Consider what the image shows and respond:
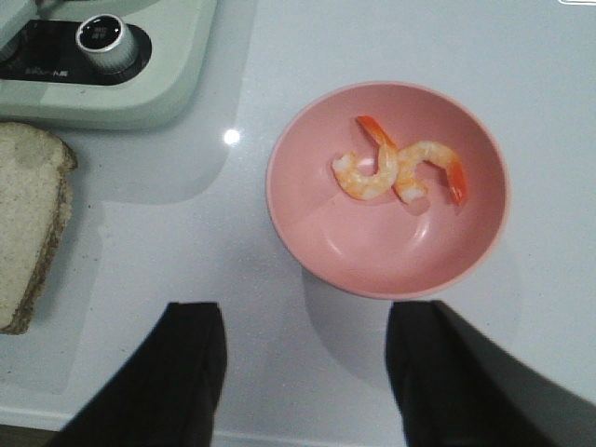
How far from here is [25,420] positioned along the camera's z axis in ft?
0.930

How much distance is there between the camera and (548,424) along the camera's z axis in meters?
0.067

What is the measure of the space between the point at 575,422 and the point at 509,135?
0.298 metres

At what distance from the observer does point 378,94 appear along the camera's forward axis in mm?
286

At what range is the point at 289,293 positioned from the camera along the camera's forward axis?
0.300 m

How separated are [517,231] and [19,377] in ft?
1.099

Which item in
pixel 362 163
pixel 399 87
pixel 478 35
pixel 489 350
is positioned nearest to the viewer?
pixel 489 350

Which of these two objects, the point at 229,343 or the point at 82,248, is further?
the point at 82,248

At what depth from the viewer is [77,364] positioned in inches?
11.57

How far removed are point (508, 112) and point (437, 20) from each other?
0.096 metres

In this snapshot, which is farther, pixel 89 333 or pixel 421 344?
pixel 89 333

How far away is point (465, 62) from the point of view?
0.354 meters

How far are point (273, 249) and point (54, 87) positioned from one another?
17.6 cm

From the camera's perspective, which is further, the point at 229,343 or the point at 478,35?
the point at 478,35

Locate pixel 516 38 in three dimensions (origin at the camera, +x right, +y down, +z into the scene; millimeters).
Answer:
(172, -135, 359)

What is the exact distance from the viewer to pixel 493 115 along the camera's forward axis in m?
0.337

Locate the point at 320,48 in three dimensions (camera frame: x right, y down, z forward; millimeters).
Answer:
(21, -131, 368)

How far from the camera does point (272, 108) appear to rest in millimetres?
351

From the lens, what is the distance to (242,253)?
31.2 cm

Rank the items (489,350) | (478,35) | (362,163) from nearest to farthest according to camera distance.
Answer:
(489,350)
(362,163)
(478,35)

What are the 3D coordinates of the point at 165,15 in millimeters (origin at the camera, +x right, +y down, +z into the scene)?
(-88, -134, 314)

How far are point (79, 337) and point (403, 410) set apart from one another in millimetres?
262

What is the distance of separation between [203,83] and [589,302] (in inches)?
12.14
